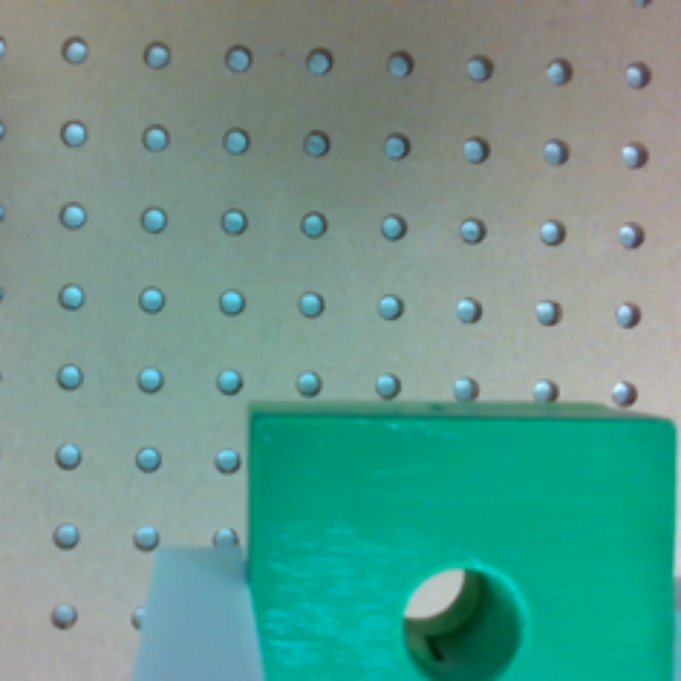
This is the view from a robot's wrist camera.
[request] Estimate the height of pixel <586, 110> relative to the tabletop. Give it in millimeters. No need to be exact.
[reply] 0 mm
